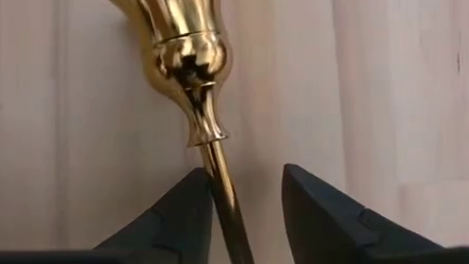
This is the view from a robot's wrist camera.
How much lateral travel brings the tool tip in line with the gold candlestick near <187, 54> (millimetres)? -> The lateral shift required before the jaws line up with the gold candlestick near <187, 54> is 17 millimetres to the left.
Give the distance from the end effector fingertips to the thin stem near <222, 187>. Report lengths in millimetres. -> From the end effector fingertips to the thin stem near <222, 187> it is 20 millimetres.
